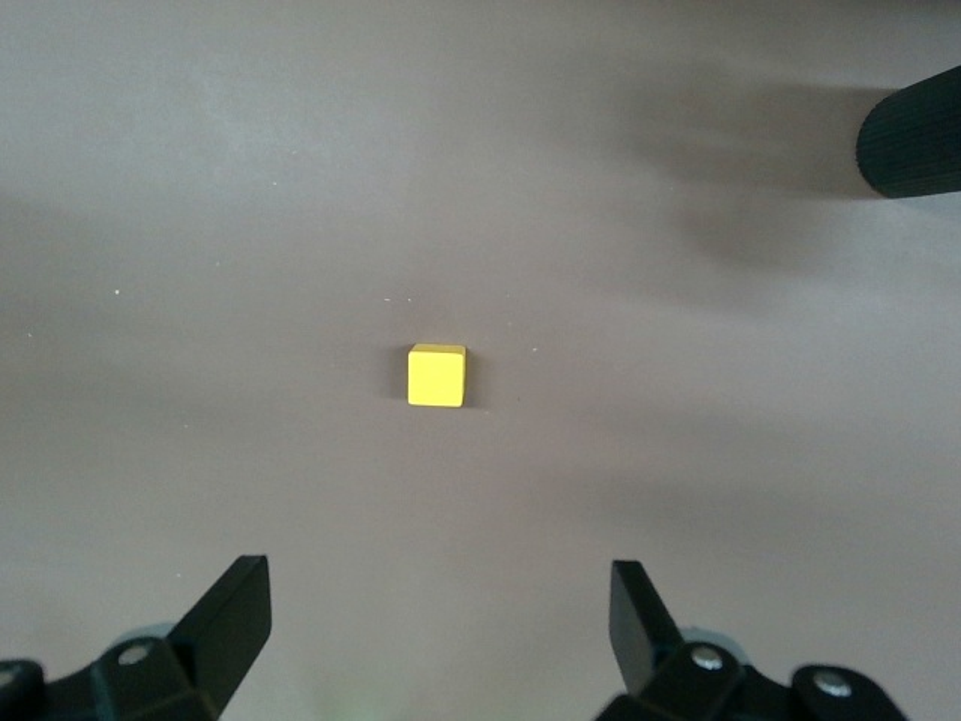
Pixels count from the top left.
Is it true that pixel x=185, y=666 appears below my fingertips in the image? yes
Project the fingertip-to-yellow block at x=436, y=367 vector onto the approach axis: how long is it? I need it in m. 0.362 meters
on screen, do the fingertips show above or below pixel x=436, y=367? below
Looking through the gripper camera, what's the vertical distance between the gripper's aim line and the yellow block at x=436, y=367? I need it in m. up: 0.014 meters
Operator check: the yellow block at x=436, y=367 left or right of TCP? left
